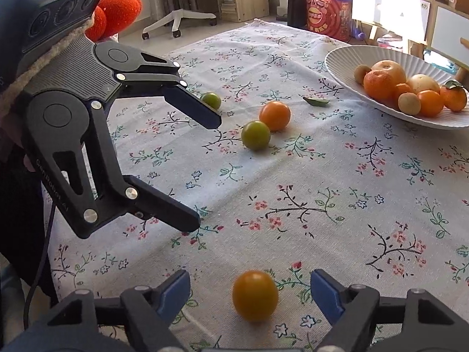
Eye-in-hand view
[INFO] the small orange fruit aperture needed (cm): 2.8
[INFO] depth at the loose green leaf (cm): 31.1
